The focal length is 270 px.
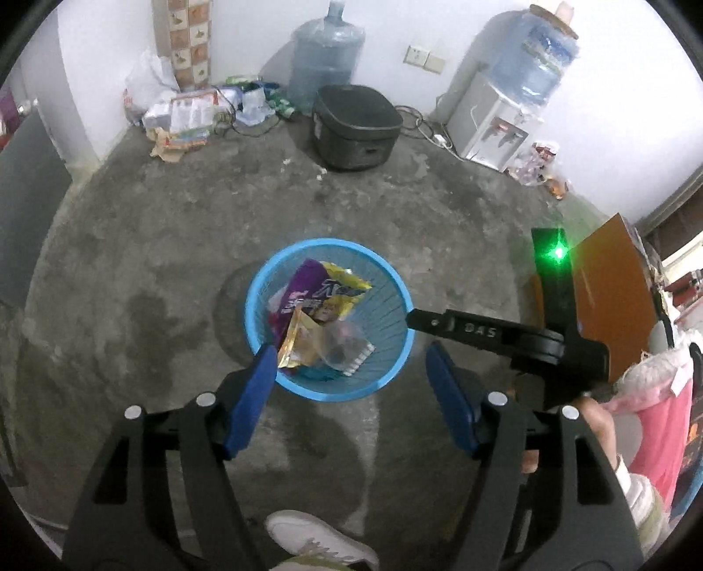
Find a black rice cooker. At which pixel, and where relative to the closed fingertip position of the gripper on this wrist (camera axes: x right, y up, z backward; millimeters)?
(356, 128), offset (8, 436, -505)

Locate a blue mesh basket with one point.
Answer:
[330,244]

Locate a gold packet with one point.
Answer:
(298,343)

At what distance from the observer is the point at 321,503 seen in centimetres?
43.8

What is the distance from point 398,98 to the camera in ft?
3.406

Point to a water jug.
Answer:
(327, 57)

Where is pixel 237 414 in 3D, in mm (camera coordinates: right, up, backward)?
(-41, -48, -81)

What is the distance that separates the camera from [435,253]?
2.480 feet

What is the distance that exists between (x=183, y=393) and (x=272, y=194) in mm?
566

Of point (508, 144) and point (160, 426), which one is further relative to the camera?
point (508, 144)

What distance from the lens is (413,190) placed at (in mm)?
847

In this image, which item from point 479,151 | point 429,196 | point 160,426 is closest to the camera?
point 160,426

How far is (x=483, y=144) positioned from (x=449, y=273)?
669 mm

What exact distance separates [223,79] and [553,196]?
183.5 cm

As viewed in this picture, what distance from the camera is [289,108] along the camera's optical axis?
33.43 inches

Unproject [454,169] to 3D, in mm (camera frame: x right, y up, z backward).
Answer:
(407, 441, -968)

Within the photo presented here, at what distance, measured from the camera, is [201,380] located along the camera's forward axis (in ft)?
1.593

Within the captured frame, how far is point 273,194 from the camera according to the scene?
71.8cm

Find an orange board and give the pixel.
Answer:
[606, 289]

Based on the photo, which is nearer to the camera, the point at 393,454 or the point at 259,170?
the point at 393,454

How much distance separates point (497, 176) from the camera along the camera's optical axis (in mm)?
1043

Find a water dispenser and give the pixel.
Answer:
[496, 118]

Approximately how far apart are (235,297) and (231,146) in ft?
1.796
